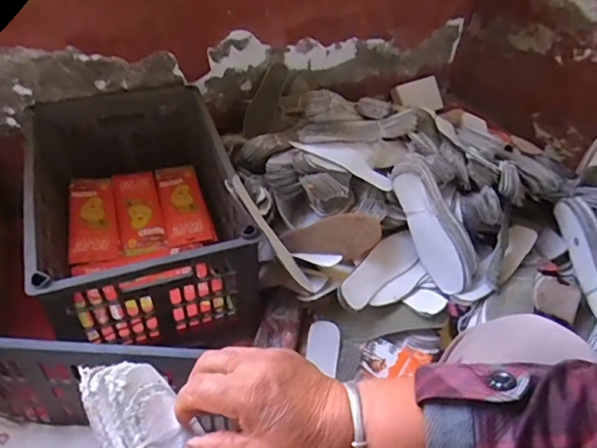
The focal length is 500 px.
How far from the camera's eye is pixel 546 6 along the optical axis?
146.3 cm

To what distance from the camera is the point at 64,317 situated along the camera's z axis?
77.0cm

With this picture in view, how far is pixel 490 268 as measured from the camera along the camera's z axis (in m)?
0.854

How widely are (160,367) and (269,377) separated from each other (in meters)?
0.406

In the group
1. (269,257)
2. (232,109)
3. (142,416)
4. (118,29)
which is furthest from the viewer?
(232,109)

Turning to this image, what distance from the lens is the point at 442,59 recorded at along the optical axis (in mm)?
1714

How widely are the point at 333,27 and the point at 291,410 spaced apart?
1207mm

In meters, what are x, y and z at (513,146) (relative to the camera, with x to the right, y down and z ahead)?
(0.588, -0.211, 1.370)

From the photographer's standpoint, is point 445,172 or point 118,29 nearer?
point 445,172

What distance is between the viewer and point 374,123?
99.8cm

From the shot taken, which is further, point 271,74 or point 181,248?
point 271,74

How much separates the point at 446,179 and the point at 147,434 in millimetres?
729

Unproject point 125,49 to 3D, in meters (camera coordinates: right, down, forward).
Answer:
(-0.364, -0.367, 1.053)

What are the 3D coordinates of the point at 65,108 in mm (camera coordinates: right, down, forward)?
(-496, -246, 1067)

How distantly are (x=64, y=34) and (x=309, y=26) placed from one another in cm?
59.7

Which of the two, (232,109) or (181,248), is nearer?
(181,248)

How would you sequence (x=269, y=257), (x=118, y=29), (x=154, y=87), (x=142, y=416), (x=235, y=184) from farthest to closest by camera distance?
1. (x=154, y=87)
2. (x=118, y=29)
3. (x=269, y=257)
4. (x=235, y=184)
5. (x=142, y=416)

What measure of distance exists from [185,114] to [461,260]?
0.691 metres

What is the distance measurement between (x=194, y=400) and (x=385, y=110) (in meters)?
0.831

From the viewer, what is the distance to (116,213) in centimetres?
108.0

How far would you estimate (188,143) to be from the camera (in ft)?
3.889

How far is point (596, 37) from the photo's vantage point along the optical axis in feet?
4.082

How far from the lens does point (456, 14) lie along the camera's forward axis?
168.1 cm
